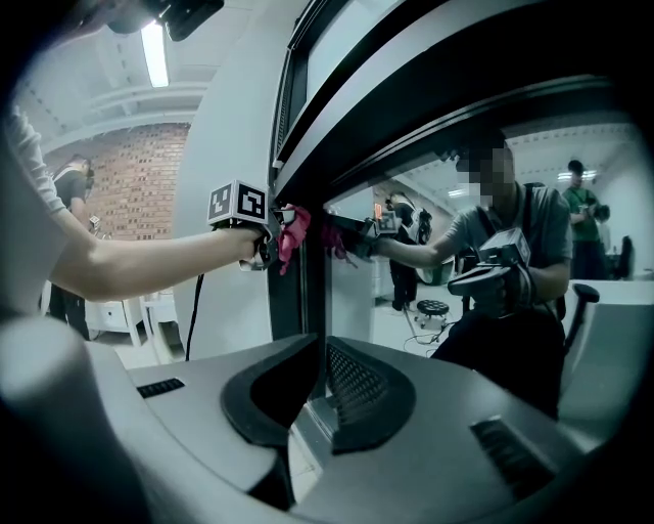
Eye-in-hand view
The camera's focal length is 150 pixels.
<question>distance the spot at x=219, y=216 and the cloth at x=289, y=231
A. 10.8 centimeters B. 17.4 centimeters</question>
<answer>B. 17.4 centimeters</answer>
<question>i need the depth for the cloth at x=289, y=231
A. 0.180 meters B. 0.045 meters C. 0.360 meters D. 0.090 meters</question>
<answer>C. 0.360 meters</answer>
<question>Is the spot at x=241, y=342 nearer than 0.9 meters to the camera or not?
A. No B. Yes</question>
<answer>B. Yes</answer>
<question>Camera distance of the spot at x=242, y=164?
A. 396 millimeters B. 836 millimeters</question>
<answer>A. 396 millimeters</answer>
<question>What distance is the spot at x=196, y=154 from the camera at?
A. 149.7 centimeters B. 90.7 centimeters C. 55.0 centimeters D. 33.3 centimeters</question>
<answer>D. 33.3 centimeters</answer>
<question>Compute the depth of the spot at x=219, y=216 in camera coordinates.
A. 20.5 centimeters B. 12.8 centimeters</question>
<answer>A. 20.5 centimeters</answer>
